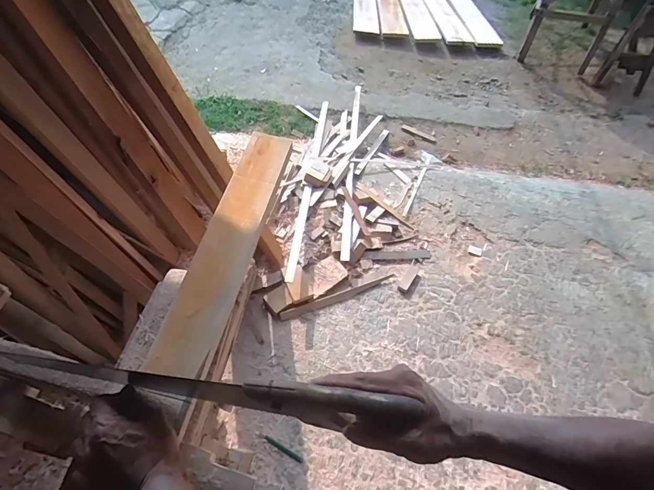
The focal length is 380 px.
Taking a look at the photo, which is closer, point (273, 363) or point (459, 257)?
point (273, 363)

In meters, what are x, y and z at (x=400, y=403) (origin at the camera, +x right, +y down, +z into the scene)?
(0.065, 0.141, 0.336)

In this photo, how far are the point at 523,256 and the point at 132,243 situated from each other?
4.888 feet

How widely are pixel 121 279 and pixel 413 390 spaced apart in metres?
0.976

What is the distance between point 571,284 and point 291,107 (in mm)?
1649

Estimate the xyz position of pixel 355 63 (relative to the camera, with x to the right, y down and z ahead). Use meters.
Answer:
(0.200, -1.280, 2.664)

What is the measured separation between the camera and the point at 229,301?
0.552 metres

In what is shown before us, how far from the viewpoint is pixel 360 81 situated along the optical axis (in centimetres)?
253.2

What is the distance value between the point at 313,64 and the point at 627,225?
2011 millimetres

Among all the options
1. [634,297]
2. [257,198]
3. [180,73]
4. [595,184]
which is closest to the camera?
[257,198]

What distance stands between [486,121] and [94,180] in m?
2.127

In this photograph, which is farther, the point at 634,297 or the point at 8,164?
the point at 634,297

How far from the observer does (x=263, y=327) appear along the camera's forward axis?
133.2cm

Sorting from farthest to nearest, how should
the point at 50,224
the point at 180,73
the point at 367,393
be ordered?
the point at 180,73 > the point at 50,224 > the point at 367,393

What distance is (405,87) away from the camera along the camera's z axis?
248.1 cm

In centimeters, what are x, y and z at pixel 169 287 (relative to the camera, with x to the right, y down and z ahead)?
(-26.4, 7.2, 63.5)

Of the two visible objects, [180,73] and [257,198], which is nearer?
[257,198]

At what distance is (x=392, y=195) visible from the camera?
1724 millimetres

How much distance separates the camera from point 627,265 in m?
1.603

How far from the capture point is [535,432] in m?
0.349

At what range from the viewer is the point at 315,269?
4.761 feet

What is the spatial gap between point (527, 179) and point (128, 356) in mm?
1925

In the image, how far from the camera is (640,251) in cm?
163.6
